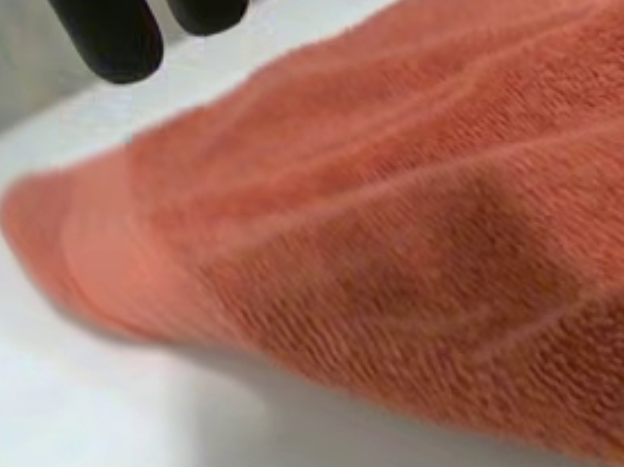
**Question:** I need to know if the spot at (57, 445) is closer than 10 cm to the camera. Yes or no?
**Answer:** no

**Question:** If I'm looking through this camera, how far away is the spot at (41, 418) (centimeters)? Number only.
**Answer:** 28.3

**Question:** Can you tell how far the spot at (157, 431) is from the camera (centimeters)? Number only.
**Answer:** 24.8

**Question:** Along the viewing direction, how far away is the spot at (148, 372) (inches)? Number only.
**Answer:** 10.9

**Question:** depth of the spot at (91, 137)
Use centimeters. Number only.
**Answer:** 53.6

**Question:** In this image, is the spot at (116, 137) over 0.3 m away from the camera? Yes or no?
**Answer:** yes

